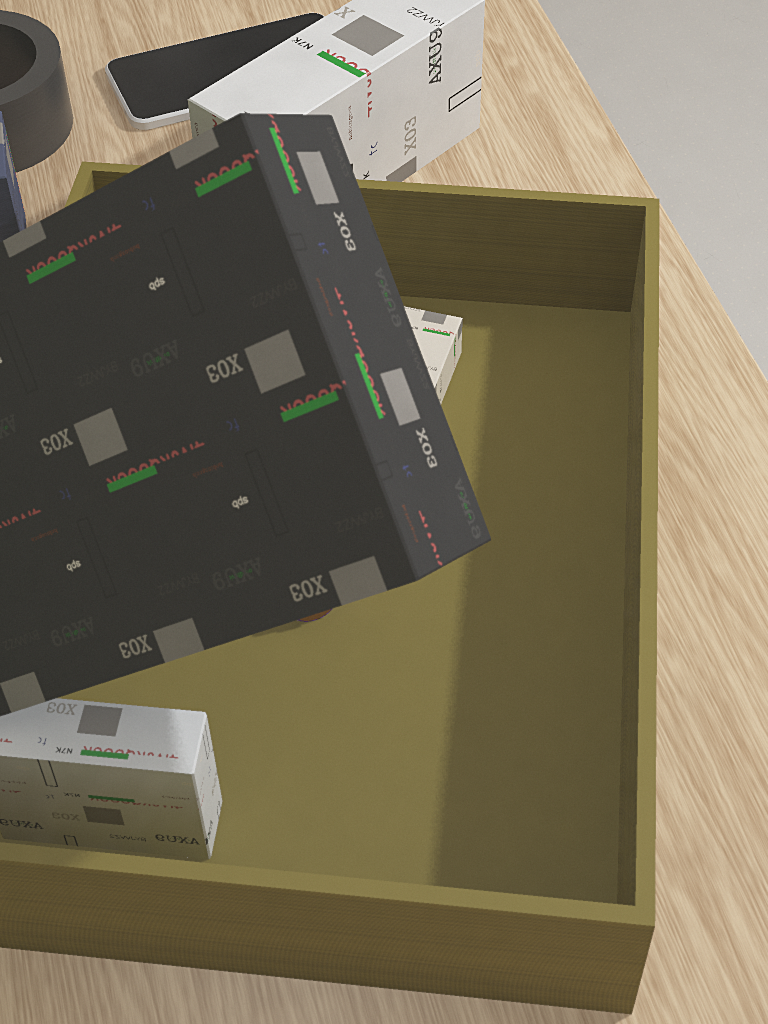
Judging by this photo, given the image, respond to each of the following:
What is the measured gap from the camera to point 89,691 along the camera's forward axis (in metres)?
0.71

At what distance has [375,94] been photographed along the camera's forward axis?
876 millimetres

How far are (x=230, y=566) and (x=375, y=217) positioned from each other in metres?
0.34

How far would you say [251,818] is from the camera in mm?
665

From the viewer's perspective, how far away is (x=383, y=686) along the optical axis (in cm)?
70.7

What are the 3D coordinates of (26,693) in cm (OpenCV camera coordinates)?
(-13.3, 6.8, 59.5)

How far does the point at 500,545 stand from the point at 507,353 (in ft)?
0.43

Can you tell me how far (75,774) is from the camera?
2.004 feet

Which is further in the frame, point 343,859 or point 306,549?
point 343,859

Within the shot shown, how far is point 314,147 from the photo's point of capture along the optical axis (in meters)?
0.54

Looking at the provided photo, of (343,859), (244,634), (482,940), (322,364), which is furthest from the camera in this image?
(343,859)

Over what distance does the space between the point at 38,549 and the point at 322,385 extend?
137 mm

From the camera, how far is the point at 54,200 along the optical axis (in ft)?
3.07

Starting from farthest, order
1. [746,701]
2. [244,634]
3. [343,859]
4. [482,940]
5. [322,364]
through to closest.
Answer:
[746,701] → [343,859] → [482,940] → [244,634] → [322,364]

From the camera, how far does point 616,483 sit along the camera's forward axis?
0.78 m

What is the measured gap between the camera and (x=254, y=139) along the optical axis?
0.50 metres

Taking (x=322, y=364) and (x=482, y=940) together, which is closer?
(x=322, y=364)

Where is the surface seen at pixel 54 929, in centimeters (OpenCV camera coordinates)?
(-12.6, 16.0, 61.4)

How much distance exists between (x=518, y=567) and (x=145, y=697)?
0.18m

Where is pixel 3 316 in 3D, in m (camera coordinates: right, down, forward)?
(-0.134, -0.069, 0.563)

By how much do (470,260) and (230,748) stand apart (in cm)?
30.6

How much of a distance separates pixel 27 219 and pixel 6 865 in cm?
46.1
